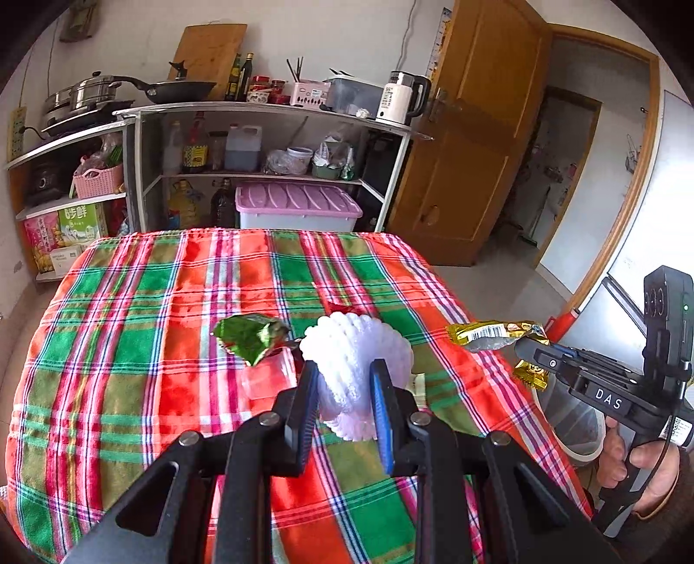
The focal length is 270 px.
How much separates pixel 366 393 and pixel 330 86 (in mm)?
1200

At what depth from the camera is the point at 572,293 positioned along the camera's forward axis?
5.951 ft

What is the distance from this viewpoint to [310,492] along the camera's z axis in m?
0.152

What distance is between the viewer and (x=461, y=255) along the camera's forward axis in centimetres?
159.8

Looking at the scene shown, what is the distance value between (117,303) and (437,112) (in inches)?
50.38

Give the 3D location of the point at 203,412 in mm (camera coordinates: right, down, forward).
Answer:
(-110, 89, 176)

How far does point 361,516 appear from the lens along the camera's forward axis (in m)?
0.144

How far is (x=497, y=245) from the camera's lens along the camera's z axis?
7.653ft

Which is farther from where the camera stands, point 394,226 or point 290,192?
point 394,226

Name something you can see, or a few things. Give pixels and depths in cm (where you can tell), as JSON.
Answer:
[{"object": "clear plastic cup", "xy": [269, 378]}, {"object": "wooden door", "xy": [469, 143], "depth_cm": 106.9}, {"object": "plaid tablecloth", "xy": [130, 347], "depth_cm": 19.6}, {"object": "white foam fruit net", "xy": [356, 360]}, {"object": "green wrapper", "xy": [252, 339], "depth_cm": 19.5}, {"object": "purple-lidded box", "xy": [299, 208], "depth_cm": 99.7}]

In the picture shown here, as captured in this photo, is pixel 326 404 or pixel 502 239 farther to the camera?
pixel 502 239

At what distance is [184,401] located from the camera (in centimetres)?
17.7

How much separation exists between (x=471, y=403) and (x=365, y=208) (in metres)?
1.194

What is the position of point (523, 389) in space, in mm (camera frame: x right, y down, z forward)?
(227, 114, 266)

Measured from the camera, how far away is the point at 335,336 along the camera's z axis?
4.60 inches

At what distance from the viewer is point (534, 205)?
2.744 meters

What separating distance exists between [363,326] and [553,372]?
14.9cm

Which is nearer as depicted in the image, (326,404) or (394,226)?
(326,404)
